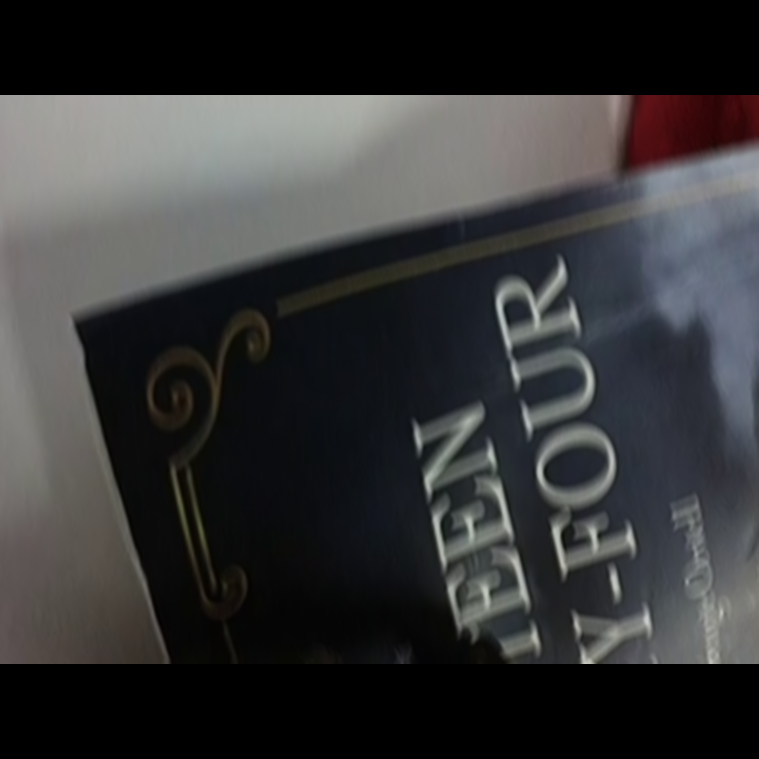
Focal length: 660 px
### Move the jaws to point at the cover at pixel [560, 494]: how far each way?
Right 3.1 cm; up 2.5 cm

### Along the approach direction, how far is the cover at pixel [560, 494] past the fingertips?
1.0 cm

